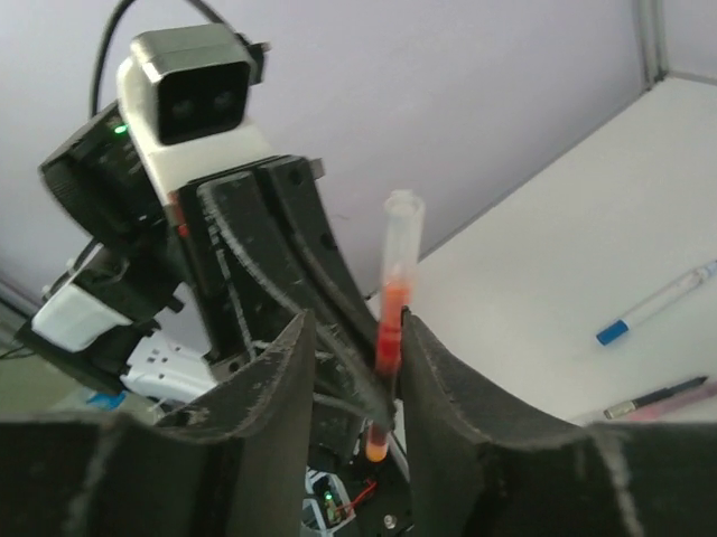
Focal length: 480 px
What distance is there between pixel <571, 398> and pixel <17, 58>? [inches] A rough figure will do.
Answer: approximately 28 inches
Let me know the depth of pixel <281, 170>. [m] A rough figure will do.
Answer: approximately 0.21 metres
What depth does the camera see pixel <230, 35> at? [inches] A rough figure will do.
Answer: approximately 8 inches
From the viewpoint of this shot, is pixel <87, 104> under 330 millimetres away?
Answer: no
